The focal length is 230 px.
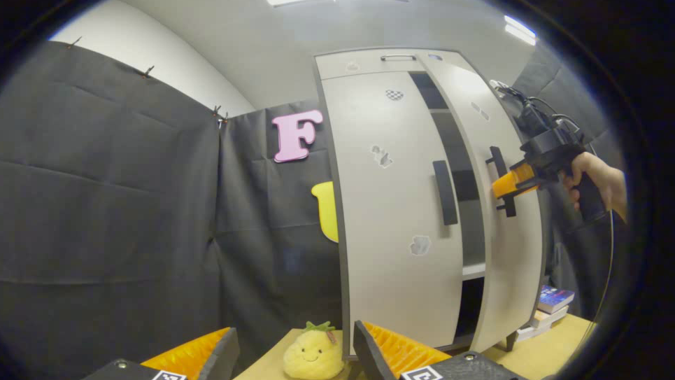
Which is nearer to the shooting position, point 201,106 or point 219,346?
point 219,346

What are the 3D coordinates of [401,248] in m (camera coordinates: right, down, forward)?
(0.143, 0.137, 0.461)

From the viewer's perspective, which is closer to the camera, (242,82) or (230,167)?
(230,167)

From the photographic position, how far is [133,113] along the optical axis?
0.589 m

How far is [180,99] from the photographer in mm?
917

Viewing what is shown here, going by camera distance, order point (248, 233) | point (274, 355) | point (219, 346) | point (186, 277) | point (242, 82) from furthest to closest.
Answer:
point (242, 82) → point (248, 233) → point (186, 277) → point (274, 355) → point (219, 346)

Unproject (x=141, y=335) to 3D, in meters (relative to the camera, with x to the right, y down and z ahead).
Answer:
(-0.674, 0.575, 0.391)

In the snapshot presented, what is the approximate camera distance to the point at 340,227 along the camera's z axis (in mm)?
496

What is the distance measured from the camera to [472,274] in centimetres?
40.6

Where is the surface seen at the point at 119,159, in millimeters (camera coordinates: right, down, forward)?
(-770, -168, 519)

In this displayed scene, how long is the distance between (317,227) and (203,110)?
105.2 centimetres

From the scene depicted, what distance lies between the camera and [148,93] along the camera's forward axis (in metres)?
0.676

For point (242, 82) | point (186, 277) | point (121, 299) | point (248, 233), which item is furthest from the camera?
point (242, 82)

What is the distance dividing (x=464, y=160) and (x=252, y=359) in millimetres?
1546

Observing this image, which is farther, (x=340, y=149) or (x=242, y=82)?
(x=242, y=82)

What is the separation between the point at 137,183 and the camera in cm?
59.7

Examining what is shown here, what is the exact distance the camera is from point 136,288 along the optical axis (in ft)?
1.544

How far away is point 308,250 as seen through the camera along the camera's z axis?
1.046 meters

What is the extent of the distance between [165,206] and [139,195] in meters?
0.142

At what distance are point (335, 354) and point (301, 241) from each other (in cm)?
64.6

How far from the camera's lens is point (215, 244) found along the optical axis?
994 millimetres

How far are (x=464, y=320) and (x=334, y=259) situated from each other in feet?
2.320

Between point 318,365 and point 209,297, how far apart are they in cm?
69.3
